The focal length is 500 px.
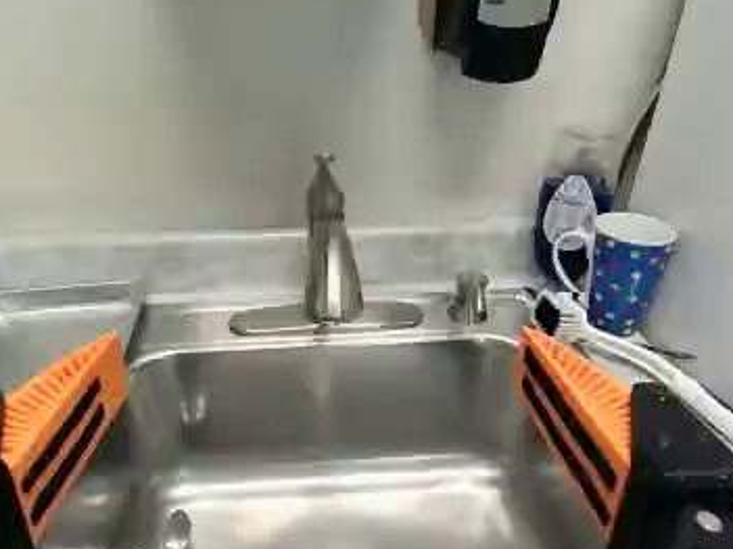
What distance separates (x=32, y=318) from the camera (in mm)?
658

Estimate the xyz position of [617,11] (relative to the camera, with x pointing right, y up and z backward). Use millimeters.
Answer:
(317, 335, -637)

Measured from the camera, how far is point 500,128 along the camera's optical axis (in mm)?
702

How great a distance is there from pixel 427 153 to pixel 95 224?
1.580ft

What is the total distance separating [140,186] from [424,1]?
17.49 inches

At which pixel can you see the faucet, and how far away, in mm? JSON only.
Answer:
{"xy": [333, 253], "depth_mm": 439}

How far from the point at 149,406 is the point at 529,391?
56.0 centimetres

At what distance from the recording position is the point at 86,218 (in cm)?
66.4

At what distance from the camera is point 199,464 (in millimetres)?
679

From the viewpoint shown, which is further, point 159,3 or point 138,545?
point 138,545

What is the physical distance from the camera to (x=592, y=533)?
1.877ft

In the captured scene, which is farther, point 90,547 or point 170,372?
point 170,372

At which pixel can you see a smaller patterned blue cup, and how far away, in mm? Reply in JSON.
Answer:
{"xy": [629, 276], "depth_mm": 633}

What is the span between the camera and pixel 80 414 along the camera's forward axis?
147mm

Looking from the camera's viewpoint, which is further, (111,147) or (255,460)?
(255,460)

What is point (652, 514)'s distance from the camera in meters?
0.12

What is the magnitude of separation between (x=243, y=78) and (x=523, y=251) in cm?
47.8

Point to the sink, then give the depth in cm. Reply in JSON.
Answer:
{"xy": [358, 512], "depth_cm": 68.6}

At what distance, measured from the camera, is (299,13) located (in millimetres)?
576

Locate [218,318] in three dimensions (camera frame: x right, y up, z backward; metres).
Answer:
(-0.206, -0.060, -0.681)
